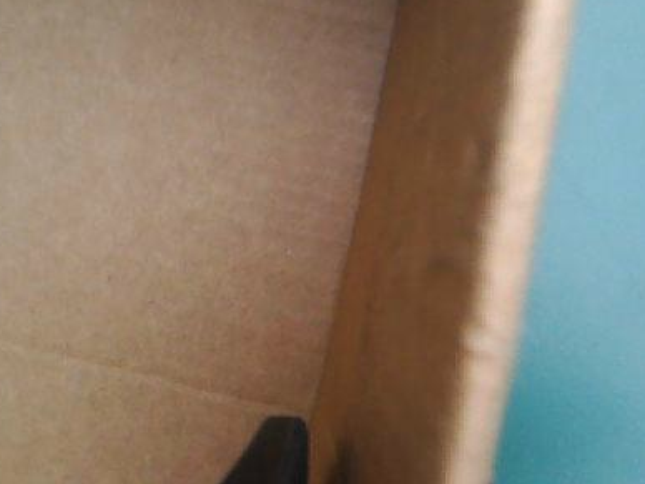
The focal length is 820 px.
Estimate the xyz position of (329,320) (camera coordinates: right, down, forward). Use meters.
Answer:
(0.001, 0.015, 0.159)

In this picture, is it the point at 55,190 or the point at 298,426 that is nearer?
the point at 298,426

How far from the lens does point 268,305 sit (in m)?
0.16

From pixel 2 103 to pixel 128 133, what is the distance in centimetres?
2.6

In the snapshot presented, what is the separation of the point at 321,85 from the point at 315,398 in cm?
6.0

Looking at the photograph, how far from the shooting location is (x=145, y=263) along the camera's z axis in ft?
0.53

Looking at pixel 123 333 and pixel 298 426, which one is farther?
pixel 123 333

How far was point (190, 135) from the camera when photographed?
0.16m

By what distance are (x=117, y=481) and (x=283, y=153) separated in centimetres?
7.3

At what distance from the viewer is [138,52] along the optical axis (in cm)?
16.0

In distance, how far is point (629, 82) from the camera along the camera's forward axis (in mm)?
156

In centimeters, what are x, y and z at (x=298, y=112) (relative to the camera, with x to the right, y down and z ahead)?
(-0.5, -2.5, 15.7)

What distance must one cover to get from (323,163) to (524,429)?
0.07m

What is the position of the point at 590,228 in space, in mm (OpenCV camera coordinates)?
(52, -3, 157)

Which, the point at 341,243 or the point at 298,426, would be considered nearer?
the point at 298,426

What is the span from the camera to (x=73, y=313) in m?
0.16

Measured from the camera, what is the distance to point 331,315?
15.9 centimetres

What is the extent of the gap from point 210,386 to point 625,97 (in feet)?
0.32

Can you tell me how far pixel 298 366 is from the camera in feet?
0.52

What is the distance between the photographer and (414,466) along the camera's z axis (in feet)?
0.25
